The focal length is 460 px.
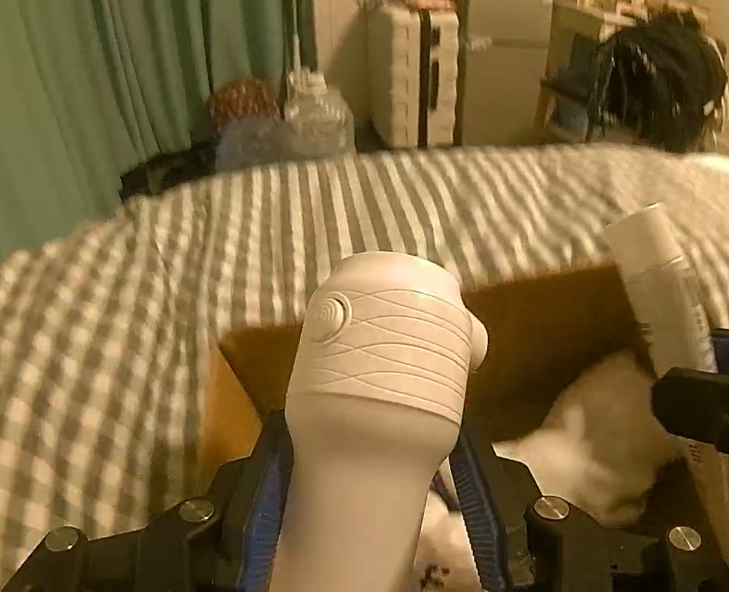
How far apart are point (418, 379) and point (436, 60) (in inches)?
69.12

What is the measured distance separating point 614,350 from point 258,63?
2150mm

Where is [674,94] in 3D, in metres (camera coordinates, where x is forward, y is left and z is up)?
(1.018, -0.888, 0.588)

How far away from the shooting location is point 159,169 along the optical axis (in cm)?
187.8

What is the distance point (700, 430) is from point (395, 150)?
6.128 feet

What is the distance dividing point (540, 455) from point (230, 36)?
2174 mm

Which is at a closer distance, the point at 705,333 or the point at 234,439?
the point at 705,333

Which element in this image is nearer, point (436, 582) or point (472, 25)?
point (436, 582)

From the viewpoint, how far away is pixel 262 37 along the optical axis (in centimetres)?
184.7

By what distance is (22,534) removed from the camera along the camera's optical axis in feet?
0.401

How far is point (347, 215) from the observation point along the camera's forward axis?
37.2 centimetres

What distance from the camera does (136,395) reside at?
213 millimetres

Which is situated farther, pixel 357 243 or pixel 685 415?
pixel 357 243

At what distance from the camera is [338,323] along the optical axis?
0.331 feet

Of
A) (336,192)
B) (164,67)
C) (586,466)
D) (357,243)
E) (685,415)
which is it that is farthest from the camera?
(164,67)

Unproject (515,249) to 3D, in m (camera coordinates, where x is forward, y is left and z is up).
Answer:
(0.330, -0.112, 0.035)

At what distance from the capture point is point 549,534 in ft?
0.229

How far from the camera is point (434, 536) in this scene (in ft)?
0.573

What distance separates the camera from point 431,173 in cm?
42.0

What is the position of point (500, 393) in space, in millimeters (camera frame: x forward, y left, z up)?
(236, -73, -52)

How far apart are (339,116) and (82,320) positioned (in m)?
1.398

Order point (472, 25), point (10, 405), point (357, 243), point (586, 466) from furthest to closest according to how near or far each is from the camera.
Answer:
1. point (472, 25)
2. point (357, 243)
3. point (586, 466)
4. point (10, 405)

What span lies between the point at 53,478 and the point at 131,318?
0.105 meters
